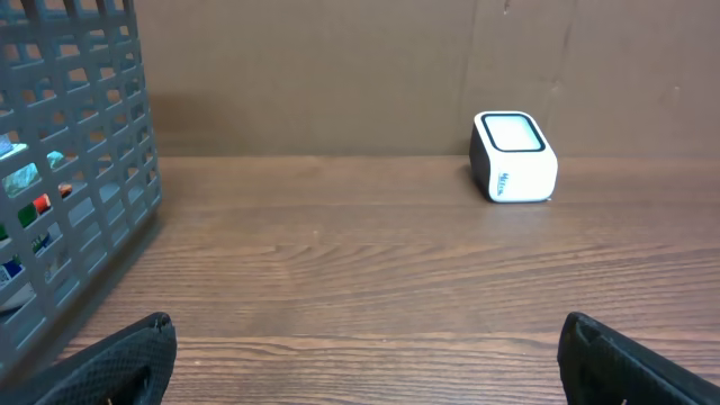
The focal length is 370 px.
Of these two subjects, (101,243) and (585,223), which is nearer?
(101,243)

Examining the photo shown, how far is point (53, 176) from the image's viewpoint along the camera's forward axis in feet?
0.81

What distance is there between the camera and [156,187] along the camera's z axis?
410 mm

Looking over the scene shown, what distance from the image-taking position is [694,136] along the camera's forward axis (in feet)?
2.00

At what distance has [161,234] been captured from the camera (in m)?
0.42

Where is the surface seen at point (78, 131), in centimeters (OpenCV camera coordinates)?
(-21.1, -5.4, 26.9)

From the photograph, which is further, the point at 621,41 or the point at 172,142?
the point at 172,142

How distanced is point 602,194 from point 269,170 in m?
0.49

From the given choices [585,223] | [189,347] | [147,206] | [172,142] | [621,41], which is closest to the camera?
[189,347]

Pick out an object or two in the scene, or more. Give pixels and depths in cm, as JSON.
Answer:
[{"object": "small white barcode scanner", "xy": [512, 156], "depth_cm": 46.4}]

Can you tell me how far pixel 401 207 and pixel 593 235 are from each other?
0.743ft

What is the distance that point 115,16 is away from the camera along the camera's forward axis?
0.31 metres

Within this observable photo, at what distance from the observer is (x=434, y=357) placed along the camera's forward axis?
28.2 centimetres

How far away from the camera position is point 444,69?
0.56 m

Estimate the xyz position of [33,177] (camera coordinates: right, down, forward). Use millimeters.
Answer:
(-213, -17, 235)

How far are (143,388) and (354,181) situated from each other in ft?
1.52

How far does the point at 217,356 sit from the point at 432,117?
467 mm

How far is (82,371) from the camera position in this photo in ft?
0.21
